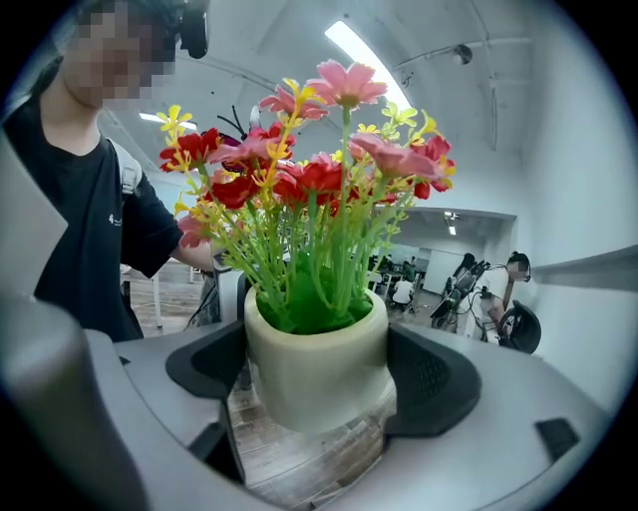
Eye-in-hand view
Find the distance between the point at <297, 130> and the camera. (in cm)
Somewhere near 270.0 cm.

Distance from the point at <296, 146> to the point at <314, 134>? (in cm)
The distance is about 71.8 cm.

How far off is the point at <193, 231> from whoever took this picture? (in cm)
The point at <193, 231> sits about 8.7 cm away.

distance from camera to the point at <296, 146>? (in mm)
Maybe 3318 mm.

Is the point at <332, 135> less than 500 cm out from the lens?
yes

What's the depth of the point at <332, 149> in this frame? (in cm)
It's about 319.1 cm away.

